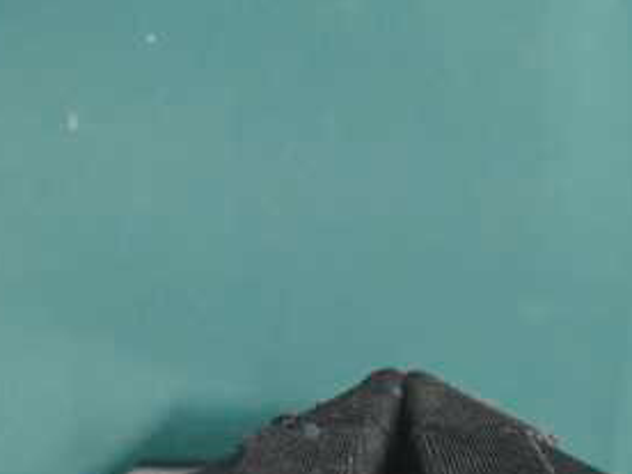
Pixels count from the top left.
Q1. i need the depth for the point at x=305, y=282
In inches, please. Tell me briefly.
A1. 16.2 inches.

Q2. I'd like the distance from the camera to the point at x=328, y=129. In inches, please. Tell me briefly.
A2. 15.8 inches from the camera.

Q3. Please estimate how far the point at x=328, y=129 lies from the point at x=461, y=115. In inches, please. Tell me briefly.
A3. Roughly 1.4 inches.

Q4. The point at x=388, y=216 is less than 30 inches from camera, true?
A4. yes

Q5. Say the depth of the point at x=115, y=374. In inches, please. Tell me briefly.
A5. 16.5 inches from the camera.

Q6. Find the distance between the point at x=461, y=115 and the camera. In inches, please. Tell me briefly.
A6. Looks like 15.7 inches.

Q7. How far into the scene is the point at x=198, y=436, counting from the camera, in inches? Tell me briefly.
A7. About 16.6 inches.

